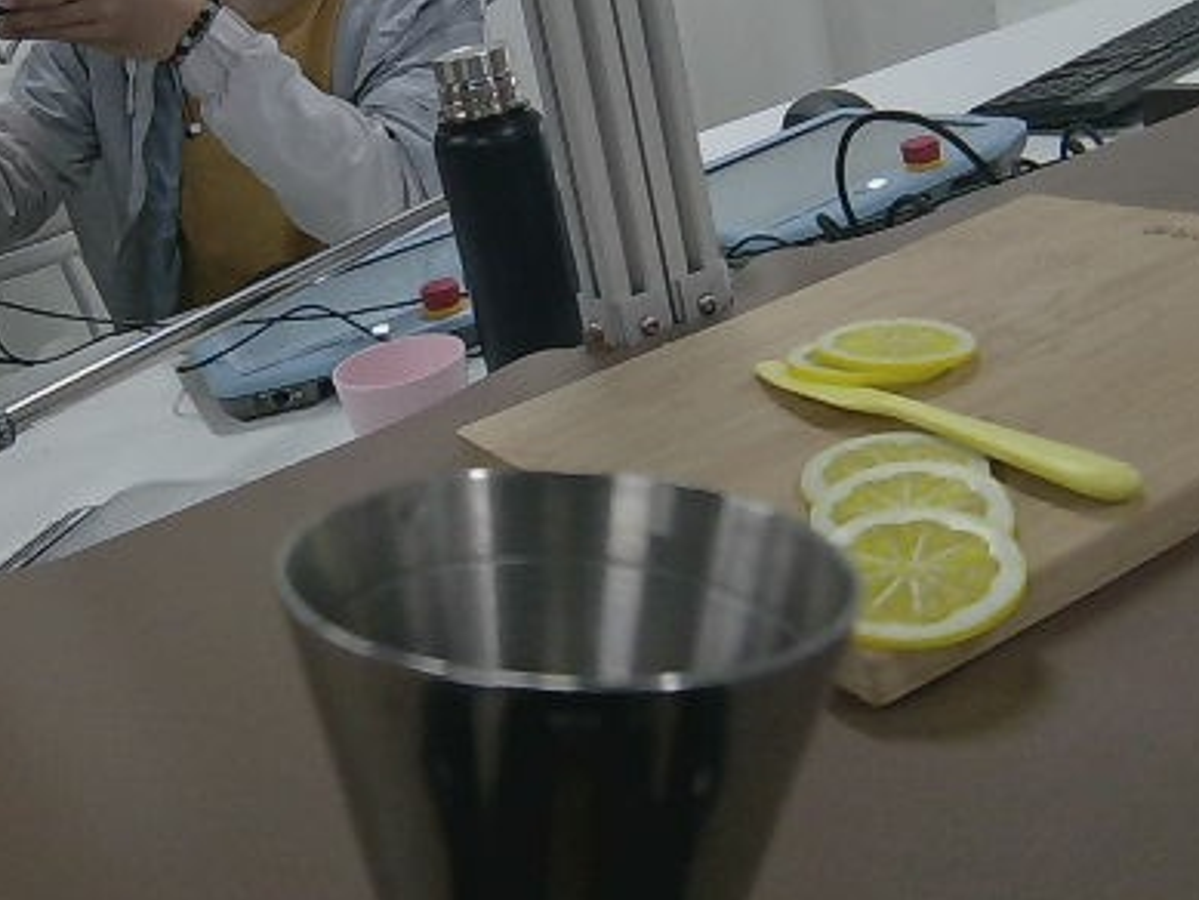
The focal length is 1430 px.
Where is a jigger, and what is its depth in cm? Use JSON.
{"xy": [584, 605], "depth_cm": 13.3}
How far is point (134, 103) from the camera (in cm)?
147.5
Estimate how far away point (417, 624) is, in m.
0.129
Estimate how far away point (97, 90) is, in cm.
150.8
